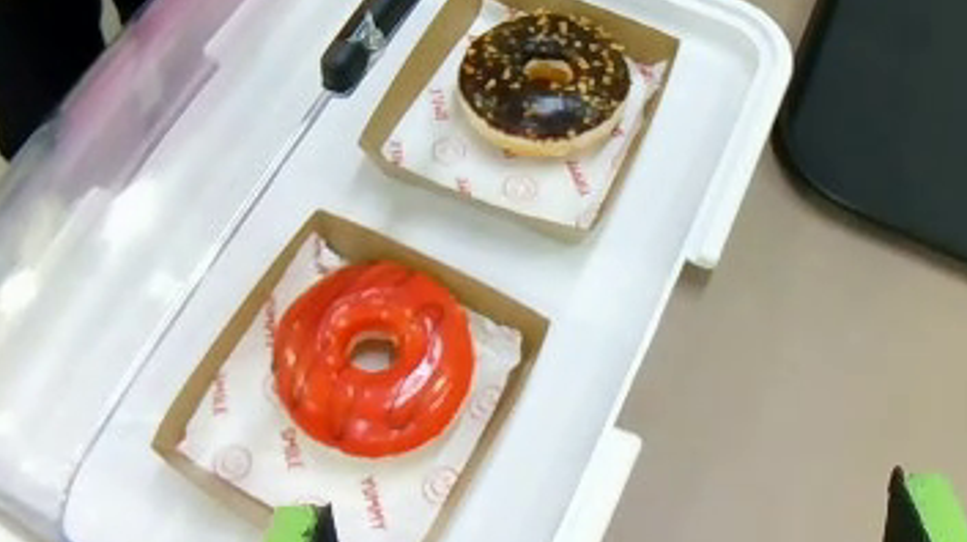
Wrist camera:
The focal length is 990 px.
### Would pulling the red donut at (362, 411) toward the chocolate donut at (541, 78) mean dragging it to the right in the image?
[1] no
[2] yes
2

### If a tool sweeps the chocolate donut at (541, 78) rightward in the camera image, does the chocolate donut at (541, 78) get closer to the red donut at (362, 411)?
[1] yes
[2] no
2

